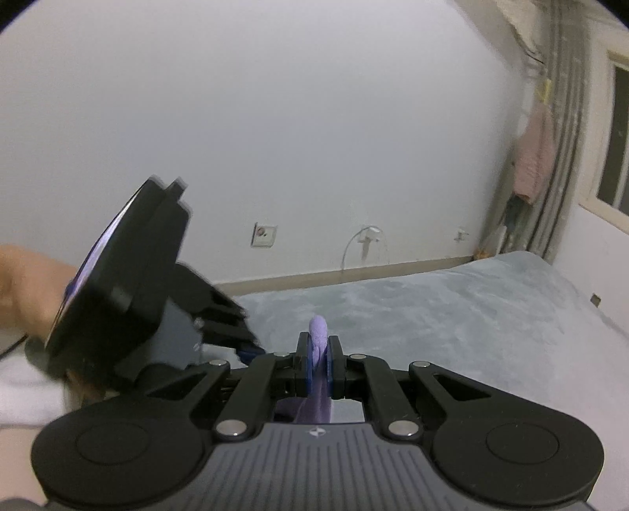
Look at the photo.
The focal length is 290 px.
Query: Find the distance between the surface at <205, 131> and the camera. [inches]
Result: about 30.4 in
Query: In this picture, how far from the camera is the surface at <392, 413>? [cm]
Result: about 6.0 cm
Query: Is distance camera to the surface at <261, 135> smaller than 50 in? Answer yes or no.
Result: yes
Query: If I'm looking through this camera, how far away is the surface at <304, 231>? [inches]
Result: about 45.2 in
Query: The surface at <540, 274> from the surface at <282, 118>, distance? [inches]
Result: about 41.3 in
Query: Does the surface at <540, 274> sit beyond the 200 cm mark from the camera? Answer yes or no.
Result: no
